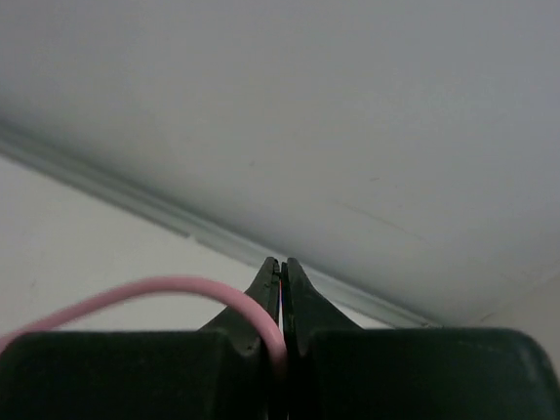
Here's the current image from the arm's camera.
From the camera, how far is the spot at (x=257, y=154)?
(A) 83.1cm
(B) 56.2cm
B

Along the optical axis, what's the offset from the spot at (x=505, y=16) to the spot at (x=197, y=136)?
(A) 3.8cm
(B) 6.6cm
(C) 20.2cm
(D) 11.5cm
C

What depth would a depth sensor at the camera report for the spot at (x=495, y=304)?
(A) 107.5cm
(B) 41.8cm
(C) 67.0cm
C

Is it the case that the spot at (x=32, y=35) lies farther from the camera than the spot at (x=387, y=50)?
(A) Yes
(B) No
A

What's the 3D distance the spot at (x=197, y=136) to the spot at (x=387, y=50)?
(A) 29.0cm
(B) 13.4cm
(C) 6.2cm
A

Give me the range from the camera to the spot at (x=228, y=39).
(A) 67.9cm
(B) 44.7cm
B

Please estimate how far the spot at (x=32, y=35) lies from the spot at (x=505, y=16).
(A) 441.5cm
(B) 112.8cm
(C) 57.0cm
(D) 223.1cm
C

